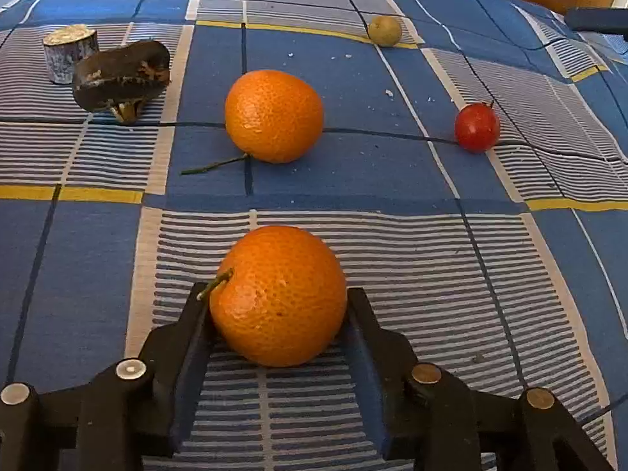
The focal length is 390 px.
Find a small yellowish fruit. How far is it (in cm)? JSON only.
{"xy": [384, 31], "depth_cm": 25.4}
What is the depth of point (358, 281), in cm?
13.6
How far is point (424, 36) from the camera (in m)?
0.287
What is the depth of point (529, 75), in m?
0.279
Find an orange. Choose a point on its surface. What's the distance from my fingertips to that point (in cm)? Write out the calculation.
Where the fingertips would meet: at (276, 296), depth: about 13.1 cm
Orange: at (281, 306), depth: about 9.2 cm
Forward = object depth - fingertip depth = 9.2 - 13.1 = -3.9 cm
Right of the fingertips: about 0.1 cm
Down from the fingertips: about -0.8 cm
Straight-line distance = sqrt(forward^2 + right^2 + down^2) = sqrt((-3.9)^2 + 0.1^2 + (-0.8)^2) = 4.0 cm
